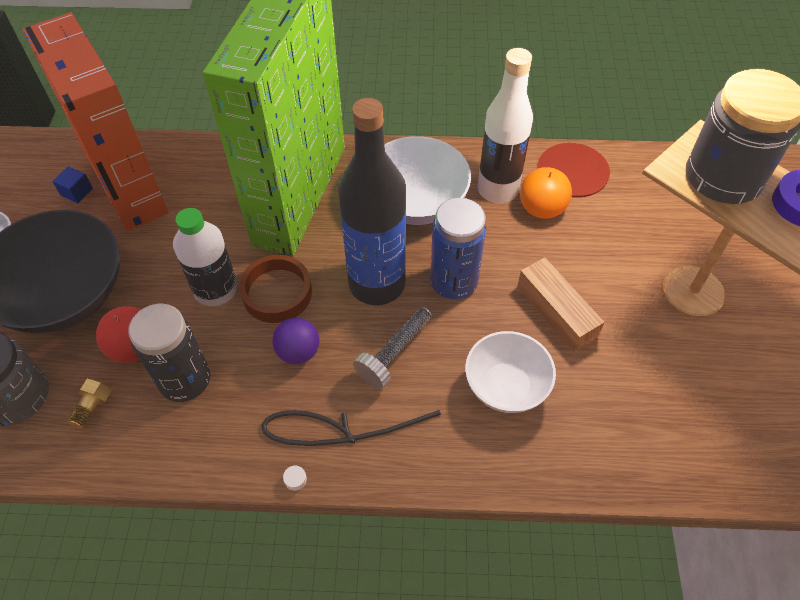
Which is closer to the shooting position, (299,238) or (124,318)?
(124,318)

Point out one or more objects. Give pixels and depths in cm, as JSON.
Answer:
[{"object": "box", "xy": [97, 118], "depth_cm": 87.7}, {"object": "cube", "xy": [72, 184], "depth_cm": 103.9}]

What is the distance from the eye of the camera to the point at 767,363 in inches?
36.10

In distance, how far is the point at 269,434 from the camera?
862mm

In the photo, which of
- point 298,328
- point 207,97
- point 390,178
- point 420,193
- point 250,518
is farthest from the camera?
point 207,97

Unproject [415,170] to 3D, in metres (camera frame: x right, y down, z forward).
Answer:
(0.022, -0.187, 1.077)

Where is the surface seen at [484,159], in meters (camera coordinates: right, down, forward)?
(0.115, -0.191, 1.010)

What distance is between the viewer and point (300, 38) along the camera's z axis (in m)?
0.84

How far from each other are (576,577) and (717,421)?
827 mm

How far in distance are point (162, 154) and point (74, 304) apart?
277 millimetres

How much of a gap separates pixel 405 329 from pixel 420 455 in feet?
0.50

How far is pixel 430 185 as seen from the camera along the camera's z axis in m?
1.07

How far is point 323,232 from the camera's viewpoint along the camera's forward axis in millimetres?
1032

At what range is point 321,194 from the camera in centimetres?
106.2

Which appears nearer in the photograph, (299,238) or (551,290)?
(551,290)

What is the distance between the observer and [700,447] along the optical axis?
858mm

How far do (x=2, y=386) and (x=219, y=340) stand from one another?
0.24 metres

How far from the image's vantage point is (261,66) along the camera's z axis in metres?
0.77
